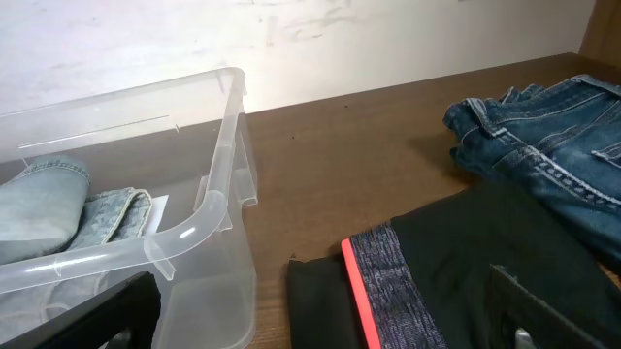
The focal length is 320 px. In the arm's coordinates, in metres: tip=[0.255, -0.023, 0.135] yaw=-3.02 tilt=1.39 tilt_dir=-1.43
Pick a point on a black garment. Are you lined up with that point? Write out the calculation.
Black garment: at (437, 281)
Going straight down, the gripper lands: below the image
Gap right in the image ≈ 0.073 m
Gap up in the image ≈ 0.078 m
Image right, in the arm's axes = (cos(yaw), sin(yaw)) = (cos(-3.02), sin(-3.02)) = (-0.993, -0.121)
Image up, in the arm's axes = (-sin(yaw), cos(yaw)) = (0.121, -0.993)
Move = gap right × image right + gap up × image up = 0.073 × (-0.993, -0.121) + 0.078 × (0.121, -0.993) = (-0.063, -0.086) m
New position = tip + move = (0.255, -0.023) + (-0.063, -0.086) = (0.192, -0.109) m
Distance to move = √((-0.063)² + (-0.086)²) = 0.107 m
Lined up (within 0.02 m)? 0.107 ≥ 0.02, so no
